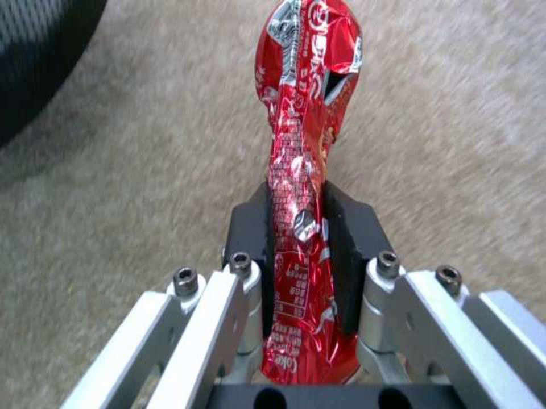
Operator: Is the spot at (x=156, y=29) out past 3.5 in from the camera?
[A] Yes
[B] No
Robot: [A]
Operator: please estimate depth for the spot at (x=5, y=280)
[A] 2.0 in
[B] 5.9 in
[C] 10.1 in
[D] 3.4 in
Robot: [B]
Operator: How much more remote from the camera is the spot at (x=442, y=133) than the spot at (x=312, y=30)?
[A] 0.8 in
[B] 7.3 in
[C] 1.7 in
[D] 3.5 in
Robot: [C]
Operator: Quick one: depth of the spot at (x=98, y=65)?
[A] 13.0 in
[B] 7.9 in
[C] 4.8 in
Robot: [B]
